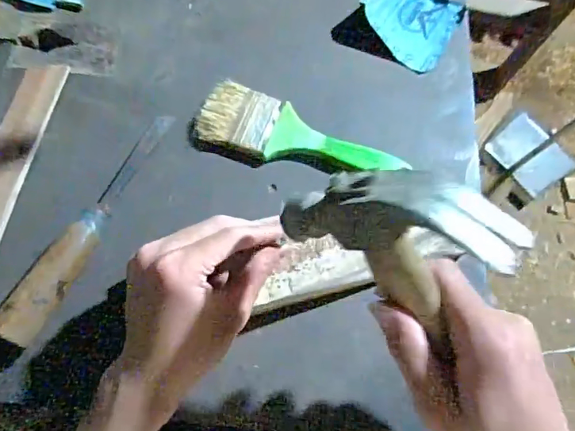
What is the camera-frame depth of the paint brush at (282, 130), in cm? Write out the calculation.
Edges: (206, 97), (410, 168)
True span across the view ≈ 19.2 cm
Span in pixels = √((410 - 206)² + (168 - 97)²) = 216 px
Focal length ≈ 460 px
Depth = focal length × true span / span in pixels = 460 × 19.2 / 216 = 40.9 cm
